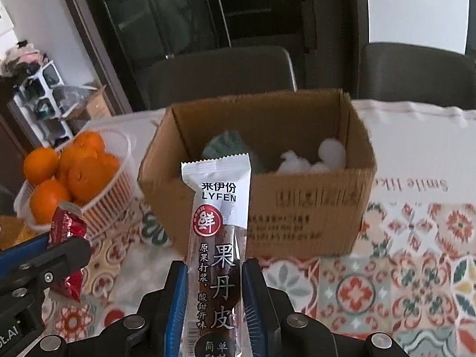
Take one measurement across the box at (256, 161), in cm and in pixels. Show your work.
Physical span: about 20.2 cm
Opposite edges: (254, 94), (260, 255)
Span in pixels = sqrt((260 - 254)^2 + (255 - 94)^2) = 161 px
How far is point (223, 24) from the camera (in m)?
1.28
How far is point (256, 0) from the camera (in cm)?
250.7
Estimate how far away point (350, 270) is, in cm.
30.9
